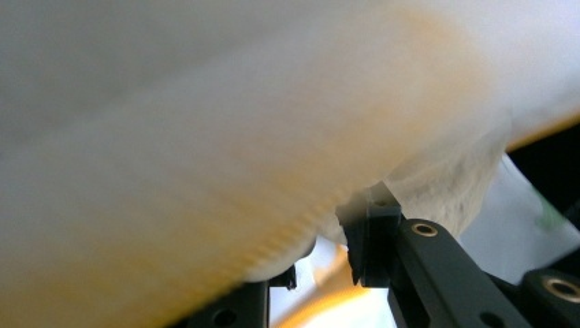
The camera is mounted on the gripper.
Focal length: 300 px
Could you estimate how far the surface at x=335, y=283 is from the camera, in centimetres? 14.2 centimetres, roughly.
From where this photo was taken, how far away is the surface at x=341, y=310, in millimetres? Looks like 138 millimetres.
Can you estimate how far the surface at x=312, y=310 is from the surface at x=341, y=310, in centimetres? I'd say 2.1 centimetres.
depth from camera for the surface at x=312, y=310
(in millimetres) Depth: 125 millimetres.
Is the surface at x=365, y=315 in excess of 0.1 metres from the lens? yes
